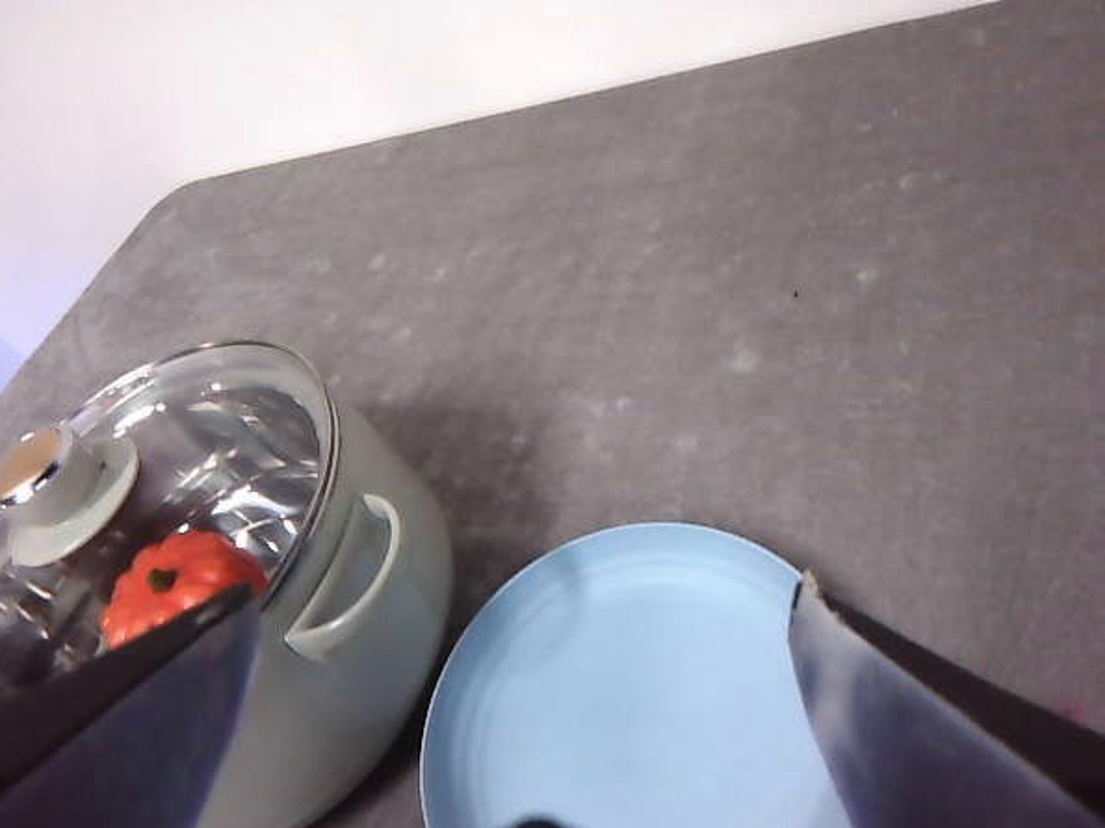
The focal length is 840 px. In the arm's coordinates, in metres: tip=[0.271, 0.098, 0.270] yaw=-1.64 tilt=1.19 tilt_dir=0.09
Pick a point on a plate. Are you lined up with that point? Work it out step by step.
Plate: at (641, 708)
Going straight down, the gripper lands: below the image
Error right in the image ~ -0.035 m
Error up in the image ~ 0.111 m
Image right, in the arm's axes = (cos(yaw), sin(yaw)) = (cos(-1.64), sin(-1.64)) = (-0.069, -0.998)
Image up, in the arm's axes = (-sin(yaw), cos(yaw)) = (0.998, -0.069)
Move = error right * image right + error up * image up = -0.035 * (-0.069, -0.998) + 0.111 * (0.998, -0.069) = (0.113, 0.027) m
Goal = tip + move = (0.271, 0.098) + (0.113, 0.027) = (0.384, 0.125) m
Distance to move = sqrt(0.113**2 + 0.027**2) = 0.116 m
Lined up (within 0.02 m)? 0.116 >= 0.02, so no
